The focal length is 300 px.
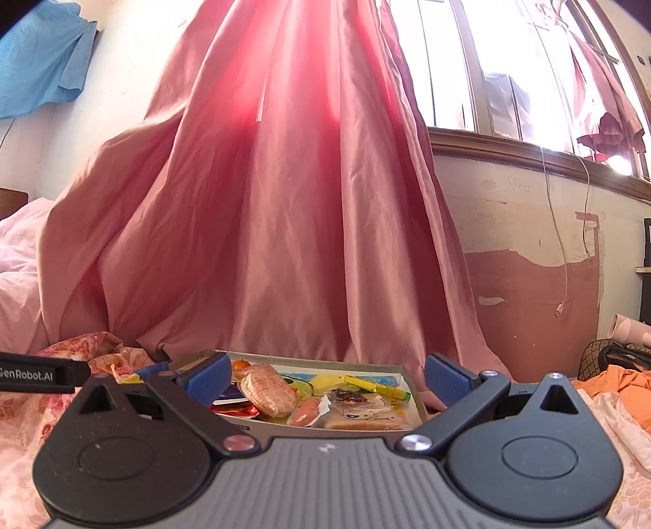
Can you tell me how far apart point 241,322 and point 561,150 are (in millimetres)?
911

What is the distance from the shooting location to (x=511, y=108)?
0.640m

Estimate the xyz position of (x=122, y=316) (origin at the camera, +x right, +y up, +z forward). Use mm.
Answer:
(-395, -64, 479)

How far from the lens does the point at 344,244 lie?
52.1 centimetres

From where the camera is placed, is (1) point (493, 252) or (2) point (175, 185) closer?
(2) point (175, 185)

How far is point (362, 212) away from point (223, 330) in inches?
15.15

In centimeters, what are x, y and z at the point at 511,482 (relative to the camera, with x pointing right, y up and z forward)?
(3.4, -3.7, 3.9)

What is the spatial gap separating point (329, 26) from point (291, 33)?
0.349 ft

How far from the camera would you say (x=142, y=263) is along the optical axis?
0.476 metres

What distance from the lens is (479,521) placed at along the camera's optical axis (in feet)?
0.107

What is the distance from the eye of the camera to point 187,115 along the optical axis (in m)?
0.451

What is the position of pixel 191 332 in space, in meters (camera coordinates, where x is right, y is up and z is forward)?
(-0.289, -0.104, 0.587)

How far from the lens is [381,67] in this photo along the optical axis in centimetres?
47.4

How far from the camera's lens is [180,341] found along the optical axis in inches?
21.55

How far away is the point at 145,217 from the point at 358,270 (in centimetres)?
37.9

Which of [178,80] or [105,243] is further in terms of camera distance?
[178,80]

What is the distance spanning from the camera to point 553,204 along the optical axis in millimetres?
589

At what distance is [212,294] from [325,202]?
0.337 meters

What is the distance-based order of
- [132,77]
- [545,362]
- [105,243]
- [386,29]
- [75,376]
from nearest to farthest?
[75,376] → [105,243] → [386,29] → [545,362] → [132,77]

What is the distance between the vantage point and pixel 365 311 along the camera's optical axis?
496 mm

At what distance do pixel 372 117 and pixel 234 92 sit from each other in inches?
12.65

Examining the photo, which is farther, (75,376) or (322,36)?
(322,36)

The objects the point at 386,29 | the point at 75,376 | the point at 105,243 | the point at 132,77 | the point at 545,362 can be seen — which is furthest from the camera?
the point at 132,77
